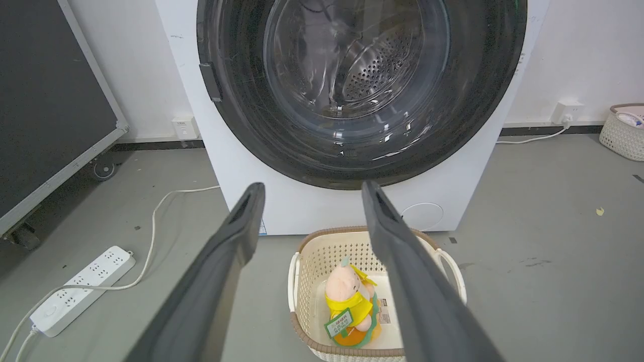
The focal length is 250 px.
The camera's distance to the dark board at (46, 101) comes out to 731 millimeters.
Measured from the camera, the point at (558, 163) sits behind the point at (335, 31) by 494 millimeters.
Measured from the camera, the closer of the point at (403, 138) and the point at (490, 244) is the point at (403, 138).
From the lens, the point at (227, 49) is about 381 millimeters away.
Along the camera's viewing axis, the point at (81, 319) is 566 millimeters out.
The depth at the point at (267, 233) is 685 millimeters.
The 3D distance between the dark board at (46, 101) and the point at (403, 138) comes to 1071 millimeters.
